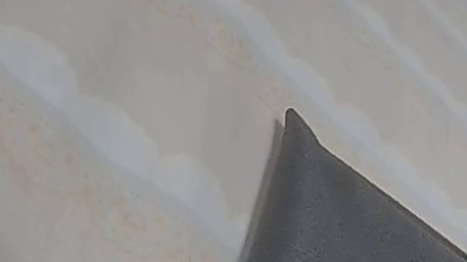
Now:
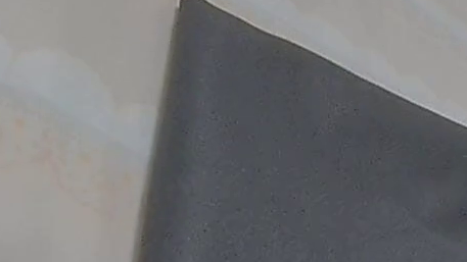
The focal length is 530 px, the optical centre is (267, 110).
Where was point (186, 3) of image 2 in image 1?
[288, 118]
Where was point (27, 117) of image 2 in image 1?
[163, 216]
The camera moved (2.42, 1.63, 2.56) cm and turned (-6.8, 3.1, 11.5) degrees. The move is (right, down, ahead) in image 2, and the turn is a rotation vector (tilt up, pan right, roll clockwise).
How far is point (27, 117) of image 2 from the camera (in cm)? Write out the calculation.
In image 1: (163, 216)
Lens distortion: too large to triangulate
Depth by eye: about 11.4 cm
